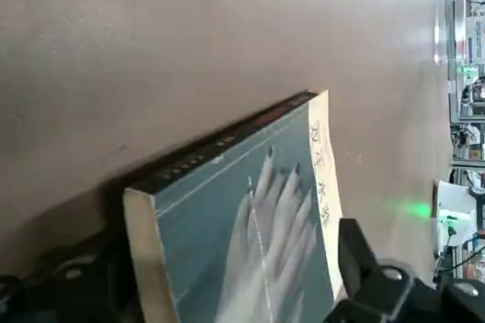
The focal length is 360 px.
Please report the distance between the fingertips and the book at (233, 224).
about 7 millimetres
